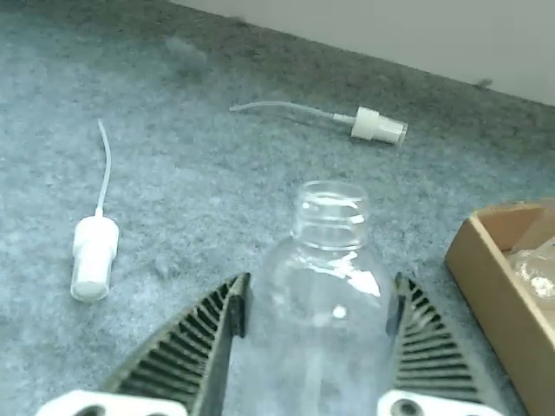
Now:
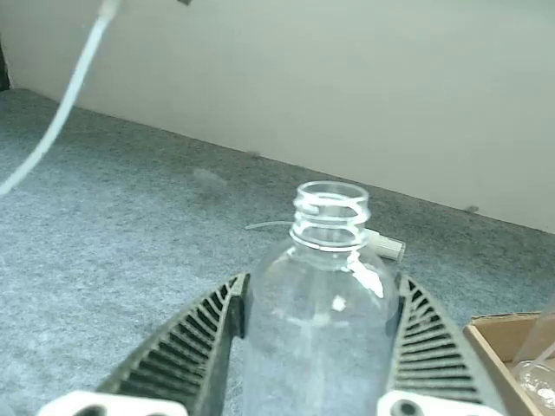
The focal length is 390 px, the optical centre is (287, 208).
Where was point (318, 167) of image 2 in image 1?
[314, 37]
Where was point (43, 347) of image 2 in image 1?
[15, 247]
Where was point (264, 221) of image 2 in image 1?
[251, 101]
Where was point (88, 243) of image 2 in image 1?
[54, 131]
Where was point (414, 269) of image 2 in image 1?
[415, 154]
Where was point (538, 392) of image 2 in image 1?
[532, 280]
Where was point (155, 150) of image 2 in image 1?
[121, 16]
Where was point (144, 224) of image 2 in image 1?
[115, 108]
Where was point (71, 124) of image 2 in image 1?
out of view
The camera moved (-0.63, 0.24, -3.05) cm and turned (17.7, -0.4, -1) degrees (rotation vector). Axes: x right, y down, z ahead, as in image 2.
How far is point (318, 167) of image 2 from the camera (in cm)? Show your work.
Match in image 1: (314, 37)
Lens distortion: small
Corrected for the turn = (314, 37) rotated by (-17.7, 0.4, 1) degrees = (316, 168)
Disparity in x = 316 - 318 = -2 px, too small to triangulate
Depth ~ 49.3 cm
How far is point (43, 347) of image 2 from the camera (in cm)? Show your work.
Match in image 1: (15, 247)
Lens distortion: small
Corrected for the turn = (15, 247) rotated by (-17.7, 0.4, 1) degrees = (-5, 371)
Disparity in x = -5 - 43 = -48 px
Pixels from centre = -5 - 287 = -292 px
Depth = (focal length * move right - pixels from centre * move ahead) / disparity = (390 * (-0.63) - (-292) * (-3.05)) / (-48) = (-245.7 - 890.6) / (-48) = -1136.3 / (-48) = 23.7 cm
